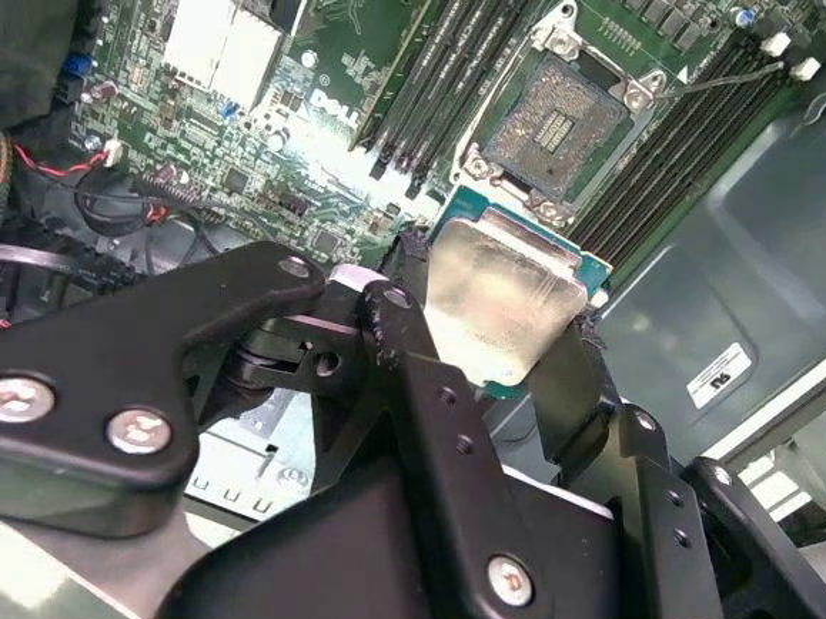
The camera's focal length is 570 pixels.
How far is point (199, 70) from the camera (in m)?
0.270
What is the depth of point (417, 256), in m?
0.135
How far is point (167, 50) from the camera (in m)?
0.263
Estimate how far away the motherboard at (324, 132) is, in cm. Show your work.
Physical span ~ 35.0 cm
Edge pixels: (72, 132), (745, 132)
Span in the image = 745 - 72 = 673 px
Depth = focal length * physical span / span in the image = 570 * 35.0 / 673 = 29.6 cm
